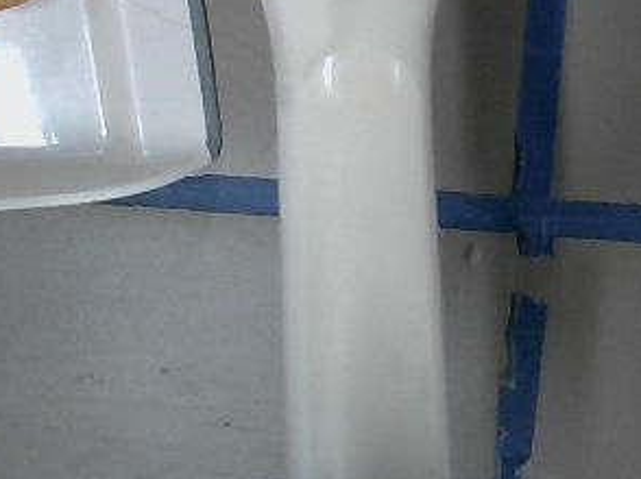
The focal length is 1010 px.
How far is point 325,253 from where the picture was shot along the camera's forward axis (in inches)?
5.58

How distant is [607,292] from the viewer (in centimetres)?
27.1

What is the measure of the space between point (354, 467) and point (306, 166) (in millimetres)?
42

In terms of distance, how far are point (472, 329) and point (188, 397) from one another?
0.264 feet

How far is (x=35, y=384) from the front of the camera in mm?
287

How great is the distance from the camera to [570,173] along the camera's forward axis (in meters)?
0.267

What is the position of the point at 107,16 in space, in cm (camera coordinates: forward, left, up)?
(26.8, 5.7, 6.0)

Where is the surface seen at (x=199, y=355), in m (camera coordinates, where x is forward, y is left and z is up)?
(0.282, 0.034, -0.032)

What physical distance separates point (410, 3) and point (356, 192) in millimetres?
28

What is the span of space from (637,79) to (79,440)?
18.1 cm

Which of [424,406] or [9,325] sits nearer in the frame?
[424,406]

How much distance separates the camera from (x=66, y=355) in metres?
0.285

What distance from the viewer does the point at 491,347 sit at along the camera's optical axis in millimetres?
275

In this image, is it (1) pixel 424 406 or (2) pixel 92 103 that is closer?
(1) pixel 424 406

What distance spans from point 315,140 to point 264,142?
0.430ft

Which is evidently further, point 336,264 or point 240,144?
point 240,144

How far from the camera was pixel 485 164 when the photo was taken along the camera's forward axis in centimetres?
26.8

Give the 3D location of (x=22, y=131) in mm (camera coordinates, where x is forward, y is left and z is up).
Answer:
(274, 81, 30)

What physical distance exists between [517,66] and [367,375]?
0.478 feet

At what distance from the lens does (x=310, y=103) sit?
0.469ft

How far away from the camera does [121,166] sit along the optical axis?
274 millimetres
